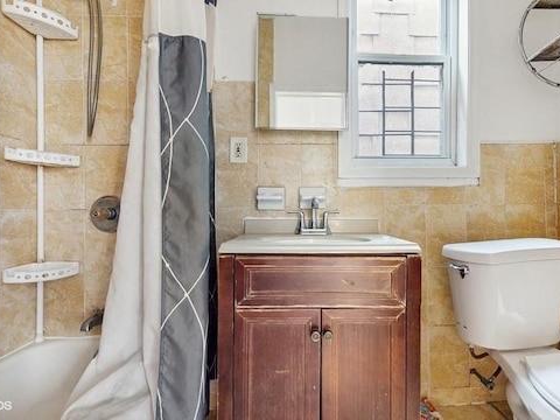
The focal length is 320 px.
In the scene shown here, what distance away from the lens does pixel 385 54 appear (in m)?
1.60

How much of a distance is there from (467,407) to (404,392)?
78 centimetres

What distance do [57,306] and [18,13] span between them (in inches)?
44.0

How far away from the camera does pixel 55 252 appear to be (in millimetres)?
1352

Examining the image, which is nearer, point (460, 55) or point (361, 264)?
point (361, 264)

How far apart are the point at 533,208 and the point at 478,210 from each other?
0.27 meters

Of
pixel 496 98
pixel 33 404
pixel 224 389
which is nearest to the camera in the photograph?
pixel 224 389

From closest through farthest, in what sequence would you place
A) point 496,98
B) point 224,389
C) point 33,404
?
point 224,389 → point 33,404 → point 496,98

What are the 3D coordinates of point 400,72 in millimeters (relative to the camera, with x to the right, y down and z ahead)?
(612, -694, 1624)

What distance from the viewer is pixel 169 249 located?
3.45 ft

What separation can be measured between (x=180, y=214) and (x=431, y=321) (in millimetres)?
1250

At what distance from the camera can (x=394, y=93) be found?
162 centimetres

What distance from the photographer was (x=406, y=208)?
1.52 metres

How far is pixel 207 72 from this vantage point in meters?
1.18

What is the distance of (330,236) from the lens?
143 cm

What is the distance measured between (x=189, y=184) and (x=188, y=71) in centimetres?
38

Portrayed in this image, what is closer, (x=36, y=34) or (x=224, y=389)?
(x=224, y=389)

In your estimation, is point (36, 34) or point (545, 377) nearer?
point (545, 377)

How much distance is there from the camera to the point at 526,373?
1112 millimetres

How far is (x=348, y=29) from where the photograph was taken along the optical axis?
4.86 feet

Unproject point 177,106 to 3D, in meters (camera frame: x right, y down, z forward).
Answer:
(-0.34, -0.34, 1.08)

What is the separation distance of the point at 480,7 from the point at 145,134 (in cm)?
164

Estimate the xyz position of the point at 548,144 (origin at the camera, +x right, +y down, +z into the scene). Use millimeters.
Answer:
(1301, -319, 1542)
